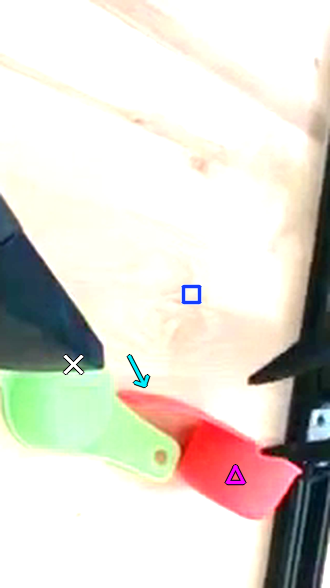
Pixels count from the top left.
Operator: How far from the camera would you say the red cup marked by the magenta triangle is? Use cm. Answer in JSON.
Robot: {"estimate_cm": 40.4}
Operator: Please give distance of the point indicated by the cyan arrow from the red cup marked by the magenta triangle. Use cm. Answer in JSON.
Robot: {"estimate_cm": 7.9}
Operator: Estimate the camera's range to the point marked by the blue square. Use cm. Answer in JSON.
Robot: {"estimate_cm": 44.5}
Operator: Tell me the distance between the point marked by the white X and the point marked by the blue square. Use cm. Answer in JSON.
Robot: {"estimate_cm": 35.0}
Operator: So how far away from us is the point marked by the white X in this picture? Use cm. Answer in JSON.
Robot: {"estimate_cm": 9.6}
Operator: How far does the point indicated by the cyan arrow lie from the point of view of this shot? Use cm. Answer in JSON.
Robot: {"estimate_cm": 41.6}
